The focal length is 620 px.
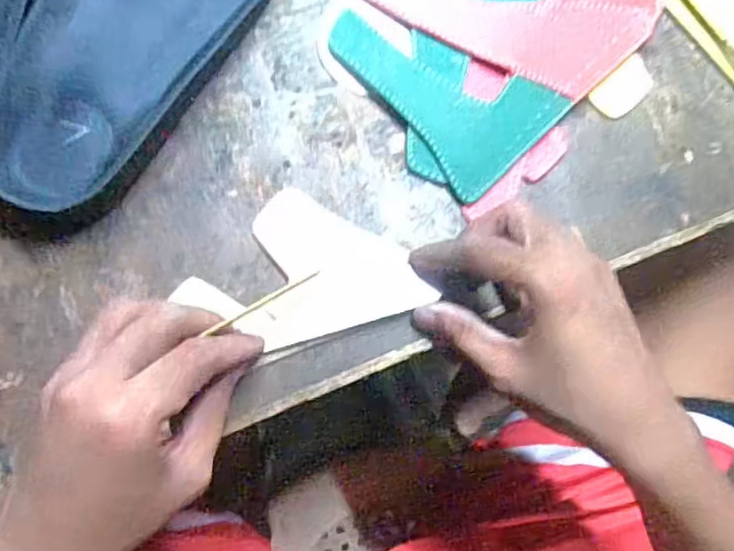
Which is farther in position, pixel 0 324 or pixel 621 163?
pixel 621 163

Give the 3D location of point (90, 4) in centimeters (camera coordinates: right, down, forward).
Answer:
(-14.7, -14.4, 34.4)

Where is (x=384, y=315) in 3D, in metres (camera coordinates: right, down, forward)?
(0.010, 0.022, 0.338)

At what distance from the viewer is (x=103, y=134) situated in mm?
337

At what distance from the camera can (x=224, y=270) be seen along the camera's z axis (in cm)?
34.2

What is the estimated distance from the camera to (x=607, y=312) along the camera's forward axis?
0.28 meters

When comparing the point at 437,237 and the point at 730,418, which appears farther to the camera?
the point at 730,418

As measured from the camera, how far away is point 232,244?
346 millimetres

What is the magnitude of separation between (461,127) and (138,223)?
18.8 cm

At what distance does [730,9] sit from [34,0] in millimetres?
403

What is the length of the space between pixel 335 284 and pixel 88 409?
0.14 m

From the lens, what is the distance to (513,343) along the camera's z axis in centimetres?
30.0

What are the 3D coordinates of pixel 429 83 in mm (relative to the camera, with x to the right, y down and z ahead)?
(37, -110, 361)

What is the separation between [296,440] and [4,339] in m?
0.30

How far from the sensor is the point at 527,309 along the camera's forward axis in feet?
0.97

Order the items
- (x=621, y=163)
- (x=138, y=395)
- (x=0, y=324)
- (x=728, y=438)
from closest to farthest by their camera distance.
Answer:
(x=138, y=395), (x=0, y=324), (x=621, y=163), (x=728, y=438)

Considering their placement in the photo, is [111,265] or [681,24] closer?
[111,265]

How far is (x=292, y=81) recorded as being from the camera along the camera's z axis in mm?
364

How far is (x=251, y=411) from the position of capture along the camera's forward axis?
0.33m

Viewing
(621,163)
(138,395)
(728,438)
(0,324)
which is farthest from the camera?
(728,438)

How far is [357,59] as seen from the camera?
1.187ft

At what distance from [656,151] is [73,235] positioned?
33.7 centimetres

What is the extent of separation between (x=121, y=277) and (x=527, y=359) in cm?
21.7
